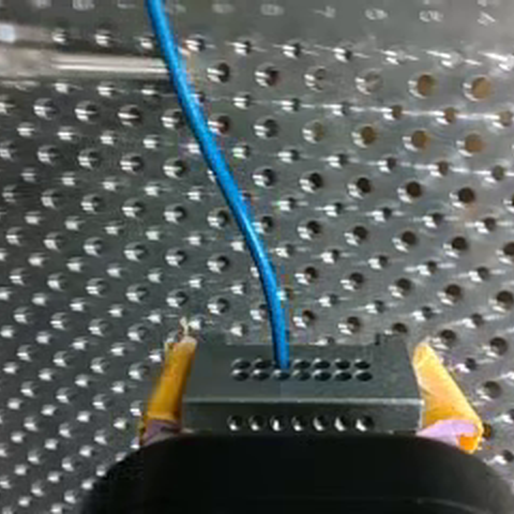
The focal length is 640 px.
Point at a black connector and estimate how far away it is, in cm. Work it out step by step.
Pixel: (303, 390)
Opposite edges: (187, 384), (416, 384)
Size in the image = 416 − 187 = 229 px
Actual size ≈ 3.9 cm
Depth = focal length × actual size / size in the image = 640 × 3.9 / 229 = 10.9 cm
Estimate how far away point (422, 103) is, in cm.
24.4
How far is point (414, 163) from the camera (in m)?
0.251
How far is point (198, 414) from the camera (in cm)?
10.9
